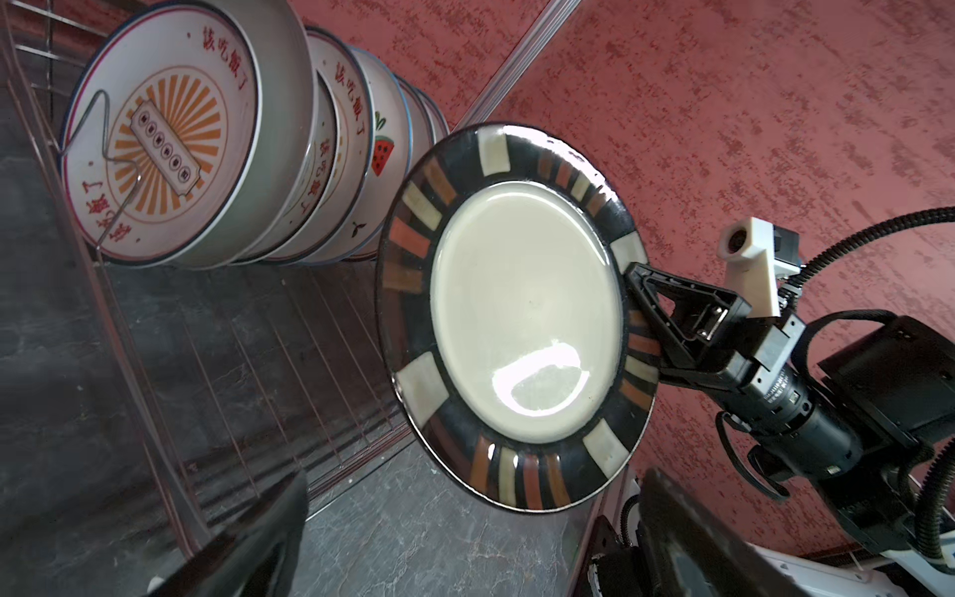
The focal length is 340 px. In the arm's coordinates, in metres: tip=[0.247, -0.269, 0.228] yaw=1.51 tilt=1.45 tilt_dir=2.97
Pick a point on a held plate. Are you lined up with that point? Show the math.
Held plate: pixel (521, 314)
Where the gripper would land if it went straight down: below the image
Offset right in the image: about 0.048 m
Offset up in the image: about 0.118 m
Image right, in the arm's axes = (cos(yaw), sin(yaw)) = (cos(1.51), sin(1.51)) = (0.061, 0.998)
Image up, in the arm's axes = (-sin(yaw), cos(yaw)) = (-0.998, 0.061)
Move = offset right * image right + offset up * image up = 0.048 * (0.061, 0.998) + 0.118 * (-0.998, 0.061) = (-0.115, 0.055) m
New position = tip + move = (0.247, -0.269) + (-0.115, 0.055) = (0.132, -0.214) m
Length of the move = sqrt((-0.115)^2 + 0.055^2) = 0.127 m
Lined up (within 0.02 m)? 0.127 >= 0.02, so no
